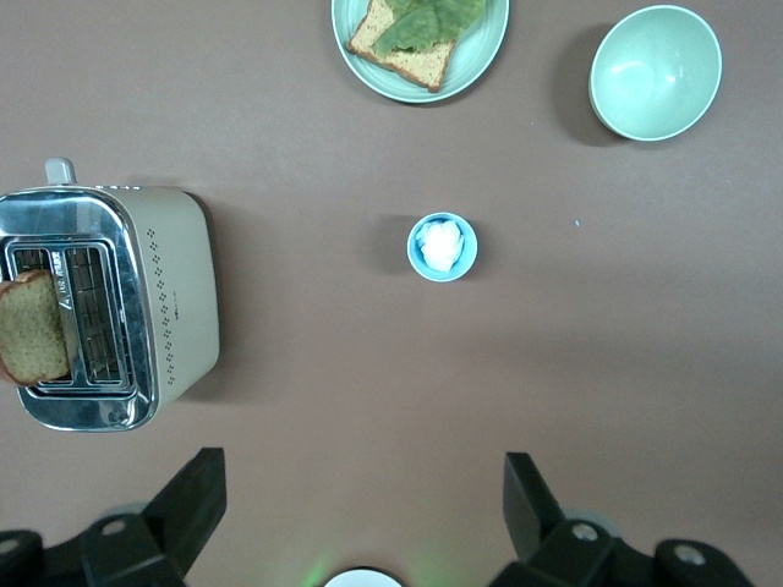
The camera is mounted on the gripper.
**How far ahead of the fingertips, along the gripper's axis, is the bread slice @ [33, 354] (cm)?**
That'd be 28.7cm.

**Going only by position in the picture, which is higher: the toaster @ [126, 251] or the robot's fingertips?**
The toaster @ [126, 251] is higher in the picture.

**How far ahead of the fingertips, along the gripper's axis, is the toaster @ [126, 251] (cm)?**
That'd be 29.4cm.

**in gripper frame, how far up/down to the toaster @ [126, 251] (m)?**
The gripper should go 0.082m up.

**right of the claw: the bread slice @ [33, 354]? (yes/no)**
no

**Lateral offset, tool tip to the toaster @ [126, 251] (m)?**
I'd say 0.247m to the left.

